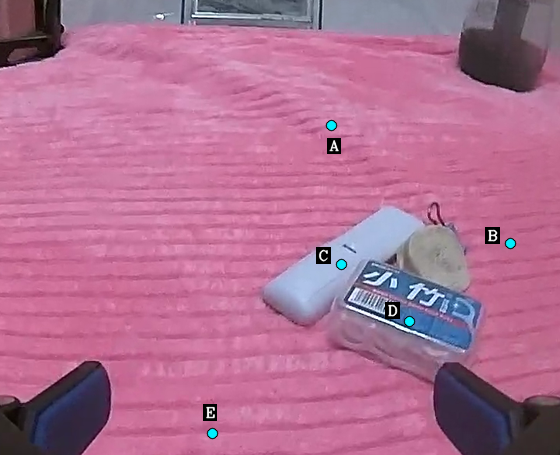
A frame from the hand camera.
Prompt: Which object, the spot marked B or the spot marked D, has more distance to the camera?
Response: the spot marked B

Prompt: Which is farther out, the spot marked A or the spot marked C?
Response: the spot marked A

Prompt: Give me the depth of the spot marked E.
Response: 11 inches

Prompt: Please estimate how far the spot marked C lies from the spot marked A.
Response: 8 inches

